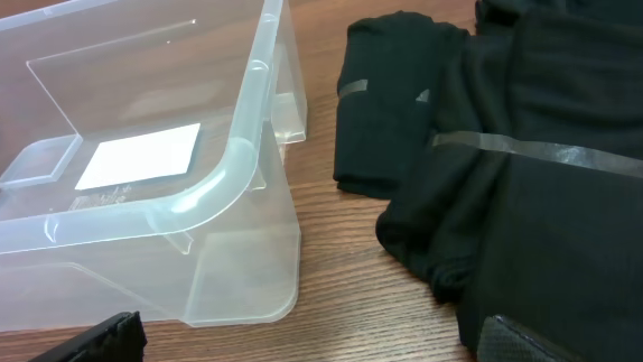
end effector lateral offset to the container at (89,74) (millimetres; positive means left) = +229
measured depth of the container (millimetres) = 366
Aim at the container image vertical direction = up
